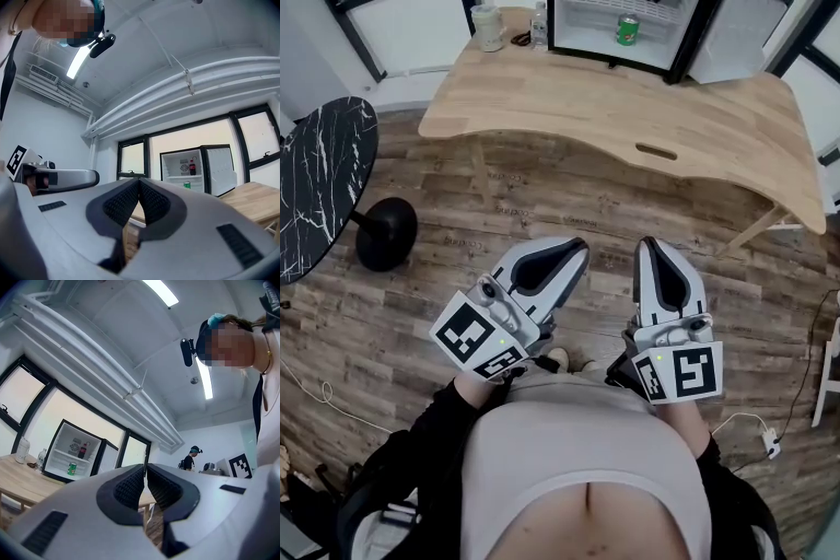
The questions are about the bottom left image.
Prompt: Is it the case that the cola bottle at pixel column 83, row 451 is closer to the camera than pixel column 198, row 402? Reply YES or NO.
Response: YES

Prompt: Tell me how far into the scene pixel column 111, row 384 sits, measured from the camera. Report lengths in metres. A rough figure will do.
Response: 1.1

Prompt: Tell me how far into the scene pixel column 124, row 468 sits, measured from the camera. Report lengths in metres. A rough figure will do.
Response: 0.1

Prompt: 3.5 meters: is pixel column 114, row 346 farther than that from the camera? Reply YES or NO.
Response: NO

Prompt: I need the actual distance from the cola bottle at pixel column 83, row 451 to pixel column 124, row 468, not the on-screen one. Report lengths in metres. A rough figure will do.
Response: 0.9

